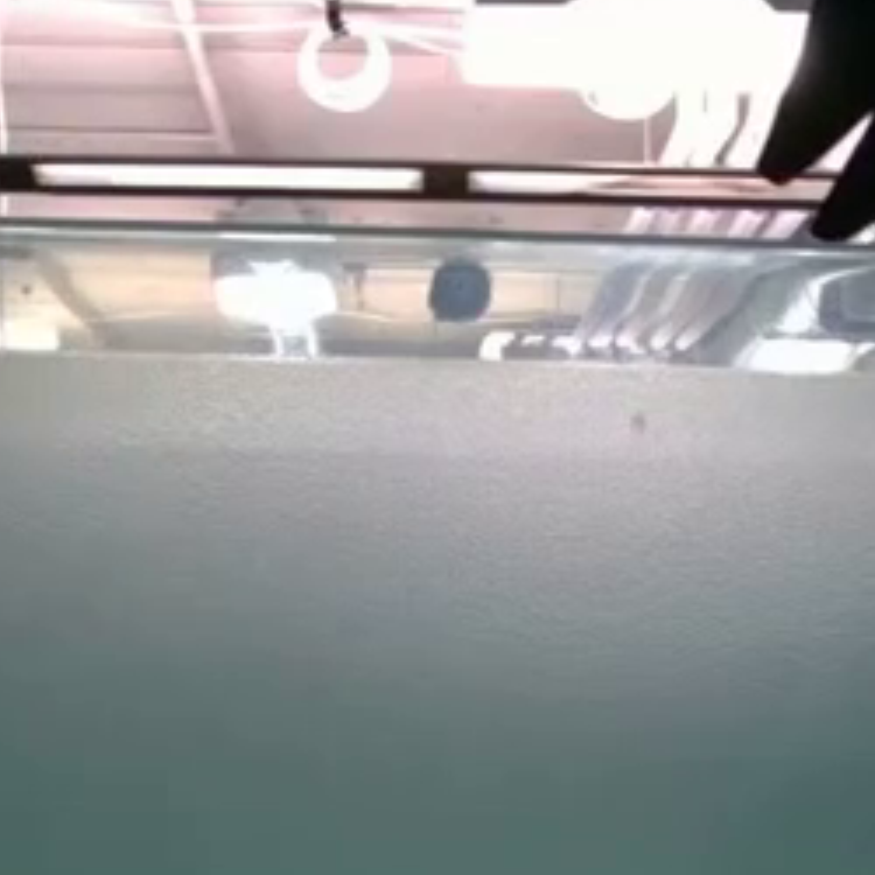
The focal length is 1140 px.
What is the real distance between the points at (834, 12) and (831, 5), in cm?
0.2
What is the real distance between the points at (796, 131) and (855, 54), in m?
0.026
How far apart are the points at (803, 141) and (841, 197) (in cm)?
6.0
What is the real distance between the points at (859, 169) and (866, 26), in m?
0.071
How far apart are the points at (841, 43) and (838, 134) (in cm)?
2.5
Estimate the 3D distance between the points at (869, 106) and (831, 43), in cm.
2.2
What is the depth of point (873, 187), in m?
0.397
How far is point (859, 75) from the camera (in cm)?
33.6
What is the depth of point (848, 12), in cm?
33.9
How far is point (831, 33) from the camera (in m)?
0.342
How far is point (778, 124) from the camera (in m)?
0.356
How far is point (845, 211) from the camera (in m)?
0.401
